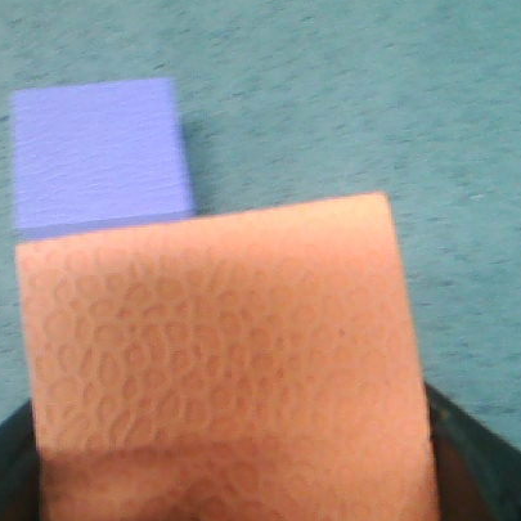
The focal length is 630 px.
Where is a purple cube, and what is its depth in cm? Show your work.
Location: (98, 146)
Edges: (14, 166), (182, 143)
Apparent span = sqrt((182 - 14)^2 + (166 - 143)^2) = 170 px
Physical span ≈ 5.7 cm
Depth = focal length * physical span / apparent span = 630 * 5.7 / 170 = 21.1 cm
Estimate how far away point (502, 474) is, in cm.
7.9
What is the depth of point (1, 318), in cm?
25.4
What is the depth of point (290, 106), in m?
0.297
